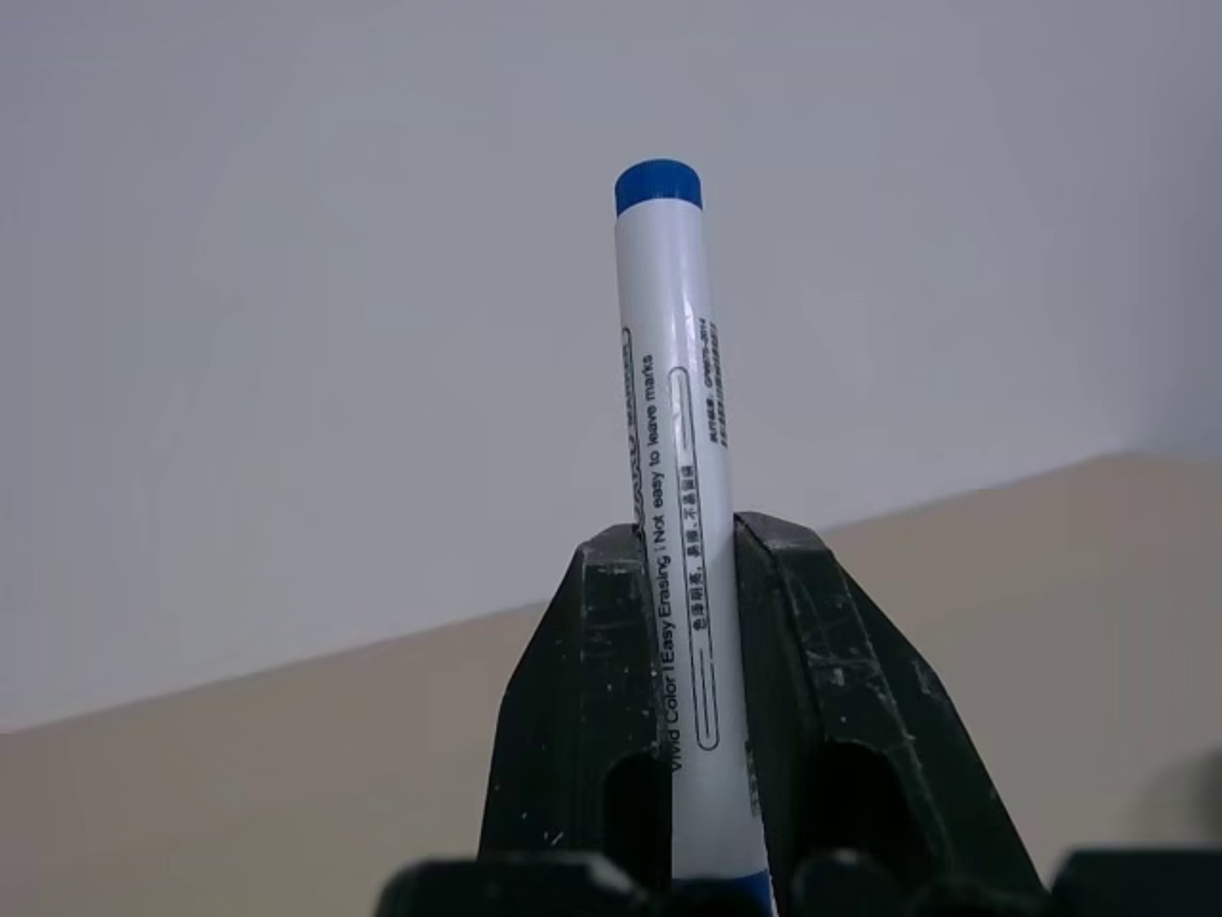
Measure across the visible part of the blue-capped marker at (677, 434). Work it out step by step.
Physical size ≈ 8.8 cm
Endpoints: (652, 161), (720, 882)
Size in the image = √((720 − 652)² + (882 − 161)²) = 724 px
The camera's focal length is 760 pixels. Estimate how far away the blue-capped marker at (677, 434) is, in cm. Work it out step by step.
Depth = focal length × physical size / size in the image = 760 × 8.8 / 724 = 9.2 cm
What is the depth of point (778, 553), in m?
0.079
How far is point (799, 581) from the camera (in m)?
0.074
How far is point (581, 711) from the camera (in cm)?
6.2
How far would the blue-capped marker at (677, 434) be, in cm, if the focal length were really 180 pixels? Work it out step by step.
Depth = focal length × physical size / size in the image = 180 × 8.8 / 724 = 2.2 cm
